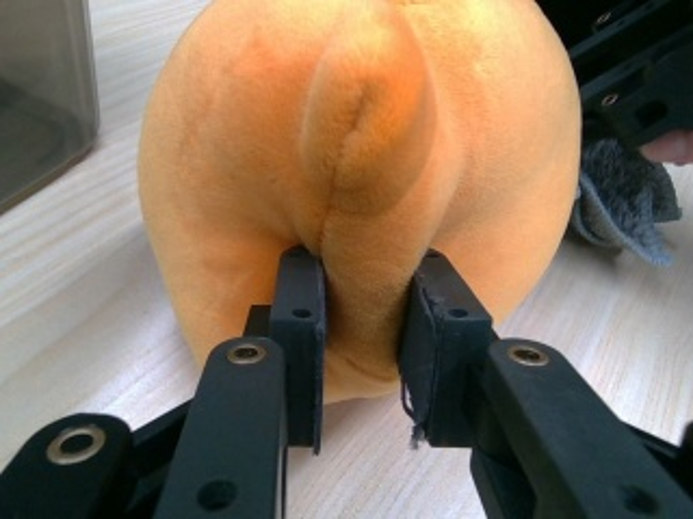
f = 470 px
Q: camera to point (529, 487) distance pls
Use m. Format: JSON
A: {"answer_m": 0.067}
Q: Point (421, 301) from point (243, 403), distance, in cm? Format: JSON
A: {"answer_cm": 3.7}
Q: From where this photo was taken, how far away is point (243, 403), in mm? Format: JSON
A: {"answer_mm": 60}
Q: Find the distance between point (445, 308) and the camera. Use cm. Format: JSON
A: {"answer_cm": 7.8}
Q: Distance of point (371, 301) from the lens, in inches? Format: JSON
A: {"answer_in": 3.6}
